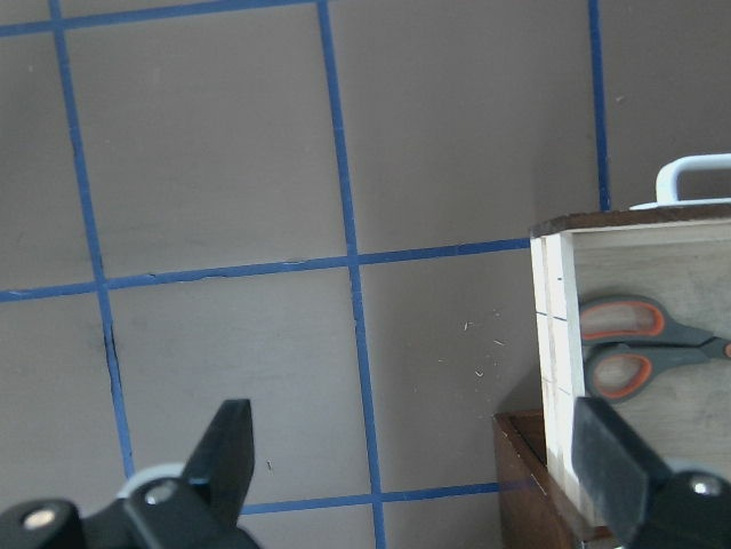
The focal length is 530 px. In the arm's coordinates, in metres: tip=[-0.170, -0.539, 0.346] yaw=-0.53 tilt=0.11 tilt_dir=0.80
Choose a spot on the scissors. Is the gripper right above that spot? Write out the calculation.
Scissors: at (641, 342)
Where the gripper would land: (386, 278)
Gap right in the picture: about 0.180 m
Gap up in the picture: about -0.036 m
Picture right, in the arm's axes = (cos(yaw), sin(yaw)) = (cos(-0.53), sin(-0.53)) = (0.863, -0.506)
Picture up, in the arm's axes = (-sin(yaw), cos(yaw)) = (0.506, 0.863)
Move = gap right * picture right + gap up * picture up = 0.180 * (0.863, -0.506) + (-0.036) * (0.506, 0.863) = (0.137, -0.122) m
Goal = tip + move = (-0.170, -0.539) + (0.137, -0.122) = (-0.033, -0.661) m
Distance to move = sqrt(0.137^2 + (-0.122)^2) = 0.183 m
Lined up (within 0.02 m)? 0.183 >= 0.02, so no
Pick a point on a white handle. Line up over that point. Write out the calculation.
White handle: at (666, 185)
Where the gripper would land: (386, 278)
Gap right in the picture: about 0.183 m
Gap up in the picture: about 0.075 m
Picture right, in the arm's axes = (cos(yaw), sin(yaw)) = (cos(-0.53), sin(-0.53)) = (0.863, -0.506)
Picture up, in the arm's axes = (-sin(yaw), cos(yaw)) = (0.506, 0.863)
Move = gap right * picture right + gap up * picture up = 0.183 * (0.863, -0.506) + 0.075 * (0.506, 0.863) = (0.196, -0.028) m
Goal = tip + move = (-0.170, -0.539) + (0.196, -0.028) = (0.026, -0.567) m
Distance to move = sqrt(0.196^2 + (-0.028)^2) = 0.198 m
Lined up already (within 0.02 m)? 0.198 >= 0.02, so no
